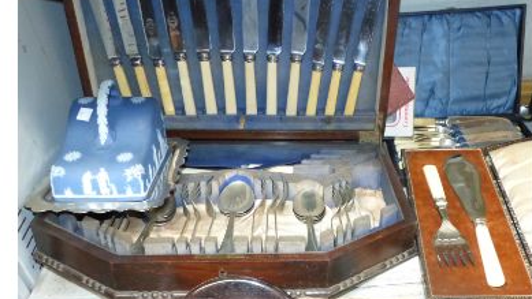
**Question:** Could you tell me how far apart the blue jasperware cheese dish @ (111,153) and the silver table knife @ (153,41) really are? Reply in plain English.
**Answer:** They're about 0.23 m apart.

**Question:** Could you tell me how far apart the fitted cutlery case @ (497,219) and the silver fork @ (447,231) really are? Reply in plain English.
**Answer:** They're about 0.09 m apart.

**Question:** Hey, how wide's the blue jasperware cheese dish @ (111,153)? Reply in plain English.
**Answer:** Roughly 0.18 m.

**Question:** Camera distance of the silver fork @ (447,231)? Reply in plain English.
**Answer:** It's roughly 1.20 m from the lens.

